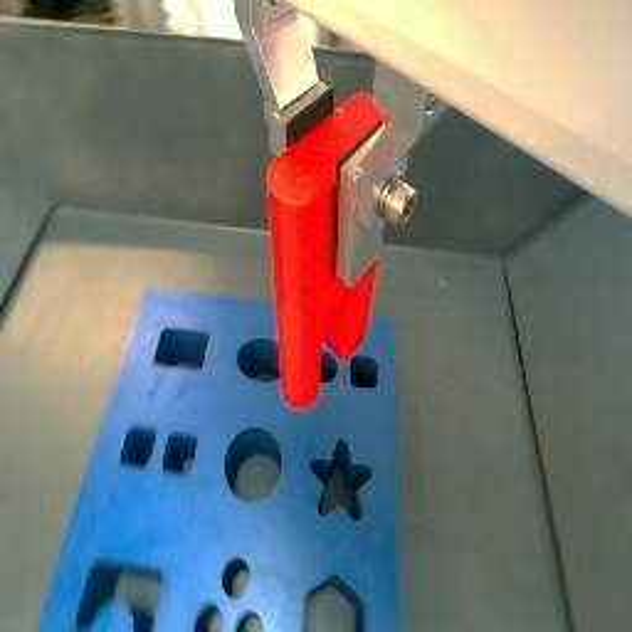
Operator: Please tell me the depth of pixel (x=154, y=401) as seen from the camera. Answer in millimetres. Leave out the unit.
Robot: 304
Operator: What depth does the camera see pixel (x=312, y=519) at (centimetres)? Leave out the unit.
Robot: 27.1
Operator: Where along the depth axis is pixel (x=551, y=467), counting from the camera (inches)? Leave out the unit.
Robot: 13.0
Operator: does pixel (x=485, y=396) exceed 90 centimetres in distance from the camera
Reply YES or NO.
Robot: NO
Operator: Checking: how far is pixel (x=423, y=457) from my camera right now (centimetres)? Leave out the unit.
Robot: 34.2
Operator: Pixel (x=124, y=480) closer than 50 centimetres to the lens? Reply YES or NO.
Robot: YES
